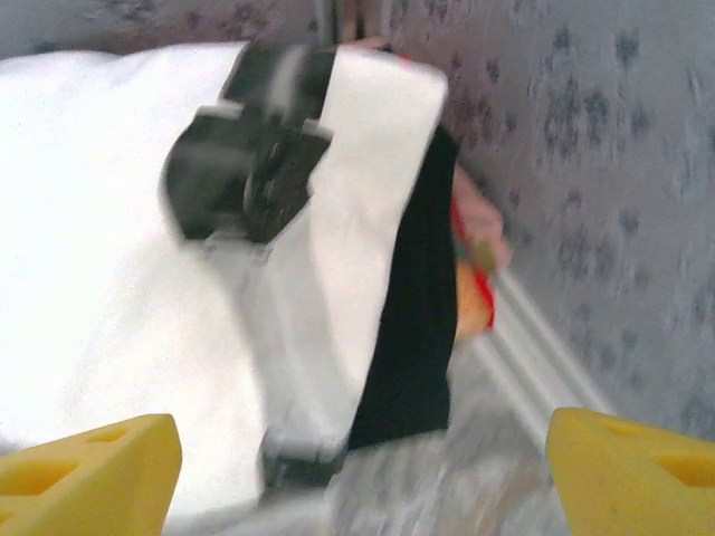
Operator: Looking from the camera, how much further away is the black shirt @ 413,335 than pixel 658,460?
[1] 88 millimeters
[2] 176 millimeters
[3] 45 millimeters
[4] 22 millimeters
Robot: 2
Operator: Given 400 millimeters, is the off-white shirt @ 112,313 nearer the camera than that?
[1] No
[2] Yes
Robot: 2
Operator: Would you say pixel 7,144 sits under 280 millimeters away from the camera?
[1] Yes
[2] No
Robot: 1
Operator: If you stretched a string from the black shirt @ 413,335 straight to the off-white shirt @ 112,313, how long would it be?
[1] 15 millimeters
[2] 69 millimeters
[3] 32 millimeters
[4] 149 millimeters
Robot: 4
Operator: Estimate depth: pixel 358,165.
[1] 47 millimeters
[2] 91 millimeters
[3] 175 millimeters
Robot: 3
